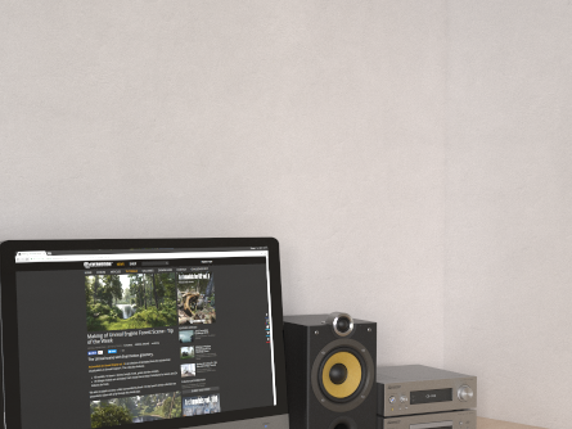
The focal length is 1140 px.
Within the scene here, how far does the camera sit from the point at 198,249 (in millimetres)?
2587

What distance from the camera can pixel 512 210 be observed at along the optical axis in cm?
325

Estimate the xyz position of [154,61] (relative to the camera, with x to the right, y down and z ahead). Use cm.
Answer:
(-31, -36, 267)

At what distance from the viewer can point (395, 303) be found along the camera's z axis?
3.27m

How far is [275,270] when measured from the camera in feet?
8.92

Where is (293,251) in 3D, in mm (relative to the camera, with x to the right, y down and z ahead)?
(20, 96, 2986)

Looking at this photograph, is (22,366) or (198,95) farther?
(198,95)

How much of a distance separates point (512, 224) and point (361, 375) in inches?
29.9

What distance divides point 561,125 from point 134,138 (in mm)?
1216

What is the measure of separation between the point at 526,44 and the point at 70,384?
5.37ft

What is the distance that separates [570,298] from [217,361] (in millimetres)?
1069

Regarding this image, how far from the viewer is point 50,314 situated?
234 cm

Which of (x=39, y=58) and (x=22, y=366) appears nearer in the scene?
(x=22, y=366)

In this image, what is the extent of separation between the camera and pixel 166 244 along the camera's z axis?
2534 millimetres

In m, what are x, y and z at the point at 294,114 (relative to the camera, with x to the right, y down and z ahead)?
(0.02, -0.26, 2.98)

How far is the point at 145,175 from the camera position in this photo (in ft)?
8.71

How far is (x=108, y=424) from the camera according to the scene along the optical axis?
2.40m

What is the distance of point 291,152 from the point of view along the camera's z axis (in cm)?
298

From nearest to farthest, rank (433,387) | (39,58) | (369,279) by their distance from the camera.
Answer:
(39,58)
(433,387)
(369,279)

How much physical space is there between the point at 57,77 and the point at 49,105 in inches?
2.6

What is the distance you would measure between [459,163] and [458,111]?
0.16 m

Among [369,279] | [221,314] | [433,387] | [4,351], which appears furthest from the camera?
[369,279]

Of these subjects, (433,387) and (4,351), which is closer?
(4,351)
